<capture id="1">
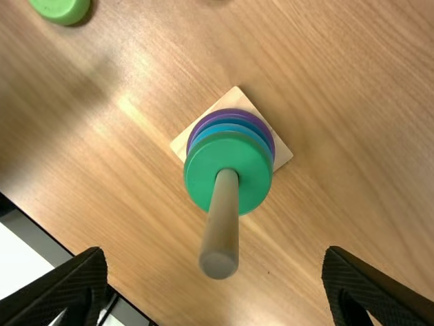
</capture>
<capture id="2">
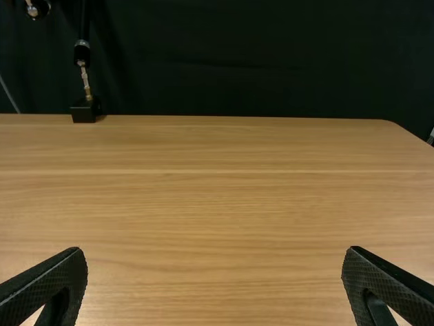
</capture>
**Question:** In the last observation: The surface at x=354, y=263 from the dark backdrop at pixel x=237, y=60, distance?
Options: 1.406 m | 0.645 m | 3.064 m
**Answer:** 0.645 m

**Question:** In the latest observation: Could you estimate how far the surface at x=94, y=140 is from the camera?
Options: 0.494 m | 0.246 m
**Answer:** 0.494 m

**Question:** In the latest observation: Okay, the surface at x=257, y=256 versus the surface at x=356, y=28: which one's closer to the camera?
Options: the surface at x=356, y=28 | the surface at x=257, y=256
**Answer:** the surface at x=257, y=256

